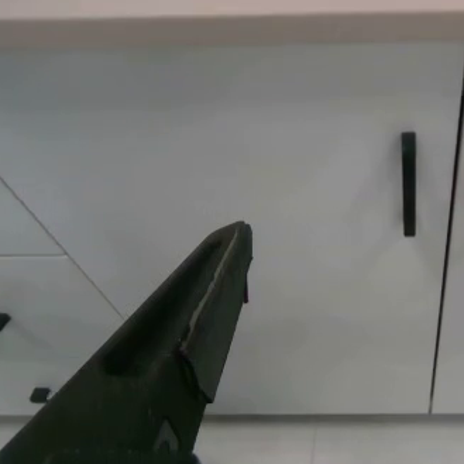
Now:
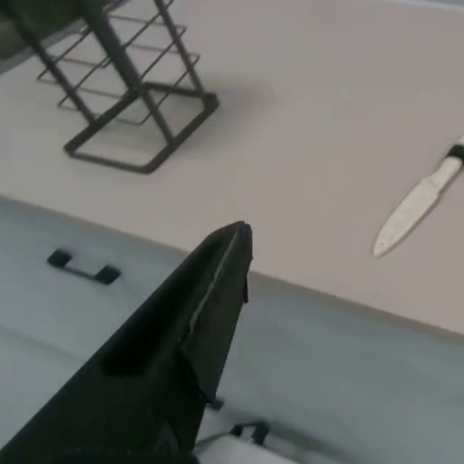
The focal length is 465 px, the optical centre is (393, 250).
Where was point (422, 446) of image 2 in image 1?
[347, 331]
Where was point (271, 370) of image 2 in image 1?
[122, 279]
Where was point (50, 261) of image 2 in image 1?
out of view
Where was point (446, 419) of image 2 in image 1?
[359, 253]
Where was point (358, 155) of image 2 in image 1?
out of view
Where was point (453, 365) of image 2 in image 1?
[337, 111]
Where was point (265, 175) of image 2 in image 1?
out of view
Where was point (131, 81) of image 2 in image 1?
out of view
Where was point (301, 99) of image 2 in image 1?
out of view
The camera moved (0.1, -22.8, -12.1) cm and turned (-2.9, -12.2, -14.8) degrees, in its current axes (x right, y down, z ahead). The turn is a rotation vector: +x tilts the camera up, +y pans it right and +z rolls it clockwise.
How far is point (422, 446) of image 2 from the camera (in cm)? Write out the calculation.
Match in image 1: (347, 331)
Lens distortion: small
Corrected for the turn = (347, 331) rotated by (2.9, 12.2, 14.8) degrees = (429, 305)
Parallax in y = 305 - 446 = -141 px
Pixels from centre = 305 - 250 = 55 px
Depth = (focal length · move down - pixels from centre · move ahead) / parallax = (465 · (-22.8) - 55 · (-12.1)) / (-141) = (-10602 - (-665.5)) / (-141) = -9936.5 / (-141) = 70.5 cm
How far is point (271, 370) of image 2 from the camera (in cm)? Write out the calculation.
Match in image 1: (122, 279)
Lens distortion: small
Corrected for the turn = (122, 279) rotated by (2.9, 12.2, 14.8) degrees = (245, 202)
Parallax in y = 202 - 370 = -168 px
Pixels from centre = 202 - 250 = -48 px
Depth = (focal length · move down - pixels from centre · move ahead) / parallax = (465 · (-22.8) - (-48) · (-12.1)) / (-168) = (-10602 - 580.8) / (-168) = -11182.8 / (-168) = 66.6 cm
